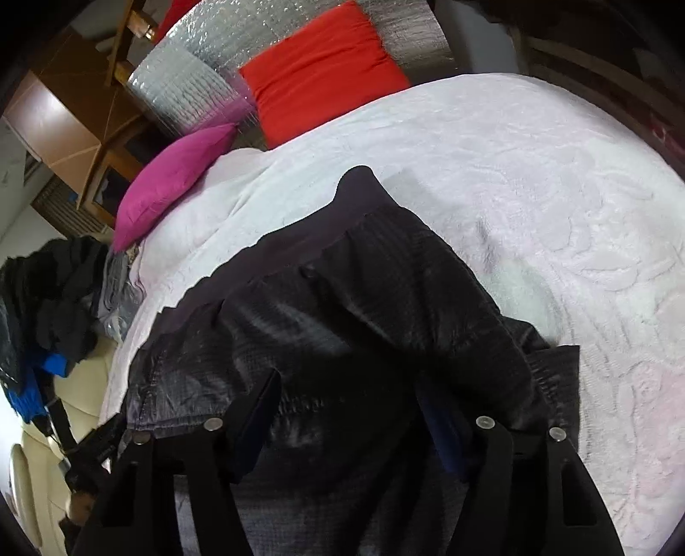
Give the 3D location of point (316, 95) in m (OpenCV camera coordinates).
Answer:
(-0.074, -0.500, 0.496)

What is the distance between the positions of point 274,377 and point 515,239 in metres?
0.18

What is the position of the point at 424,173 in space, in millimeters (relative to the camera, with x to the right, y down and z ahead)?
(78, -128, 235)

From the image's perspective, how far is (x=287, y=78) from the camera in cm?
50.4

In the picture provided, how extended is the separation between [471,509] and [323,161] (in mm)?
415

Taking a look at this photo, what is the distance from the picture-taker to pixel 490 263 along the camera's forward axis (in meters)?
0.16

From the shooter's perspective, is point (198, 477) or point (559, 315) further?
point (559, 315)

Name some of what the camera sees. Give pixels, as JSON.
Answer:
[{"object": "silver foil mat", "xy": [201, 86]}]

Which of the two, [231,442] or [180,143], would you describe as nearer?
[231,442]

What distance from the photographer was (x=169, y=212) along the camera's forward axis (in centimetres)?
53.3

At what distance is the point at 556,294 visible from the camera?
126 mm

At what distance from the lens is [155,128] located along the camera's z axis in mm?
661

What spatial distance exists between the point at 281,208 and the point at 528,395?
1.156ft

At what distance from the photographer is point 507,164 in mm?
191

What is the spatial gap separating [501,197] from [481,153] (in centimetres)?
7.5

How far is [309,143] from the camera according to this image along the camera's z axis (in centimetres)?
43.8

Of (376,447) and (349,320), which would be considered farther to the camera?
(349,320)

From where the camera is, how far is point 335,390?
0.407ft
